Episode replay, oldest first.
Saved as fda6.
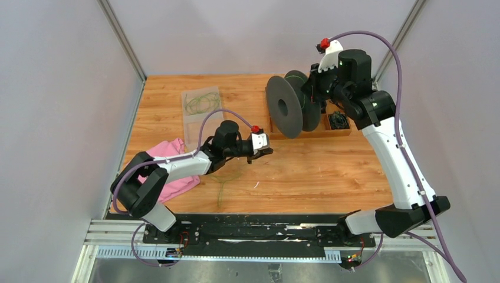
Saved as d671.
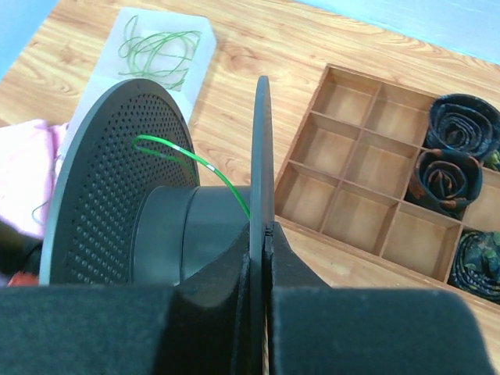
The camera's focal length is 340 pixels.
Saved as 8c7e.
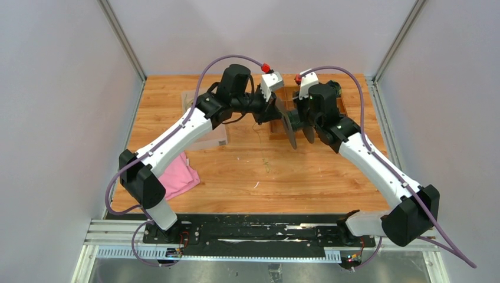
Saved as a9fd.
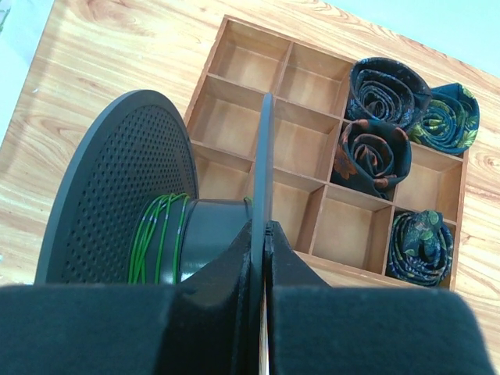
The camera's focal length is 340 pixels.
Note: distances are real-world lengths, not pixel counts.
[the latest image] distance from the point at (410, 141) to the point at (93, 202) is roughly 37.8 cm
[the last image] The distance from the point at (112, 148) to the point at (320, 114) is 30.1 cm.
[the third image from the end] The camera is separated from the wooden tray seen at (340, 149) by 52.5 cm.
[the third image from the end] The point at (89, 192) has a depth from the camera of 12.9 cm.
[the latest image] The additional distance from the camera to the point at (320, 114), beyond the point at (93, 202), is 27.0 cm.
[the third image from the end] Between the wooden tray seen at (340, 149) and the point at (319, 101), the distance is 8.3 cm.
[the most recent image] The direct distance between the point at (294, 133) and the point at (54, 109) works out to 28.9 cm.
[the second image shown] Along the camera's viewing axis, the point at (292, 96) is 56.9 cm out.
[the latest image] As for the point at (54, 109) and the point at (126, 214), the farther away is the point at (54, 109).
